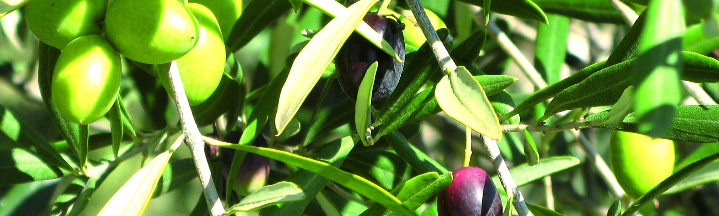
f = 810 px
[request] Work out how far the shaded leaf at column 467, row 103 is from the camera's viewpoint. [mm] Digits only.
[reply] 181
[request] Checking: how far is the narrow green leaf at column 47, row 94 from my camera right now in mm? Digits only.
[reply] 236
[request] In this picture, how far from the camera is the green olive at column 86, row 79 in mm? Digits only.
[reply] 172
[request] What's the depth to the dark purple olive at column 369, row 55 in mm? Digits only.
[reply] 220
